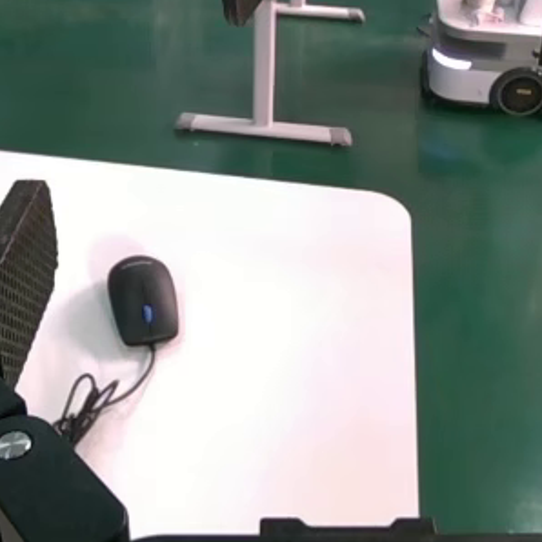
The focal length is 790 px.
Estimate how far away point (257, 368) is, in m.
0.628
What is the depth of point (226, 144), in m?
1.845
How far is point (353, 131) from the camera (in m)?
1.890
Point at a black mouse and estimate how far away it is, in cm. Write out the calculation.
Position in the image: (142, 299)
Edge pixels: (132, 256), (154, 344)
Span in pixels = √((154 - 132)² + (344 - 256)²) = 91 px
Physical span ≈ 7.6 cm
Depth = focal length · physical span / span in pixels = 790 · 7.6 / 91 = 66.0 cm
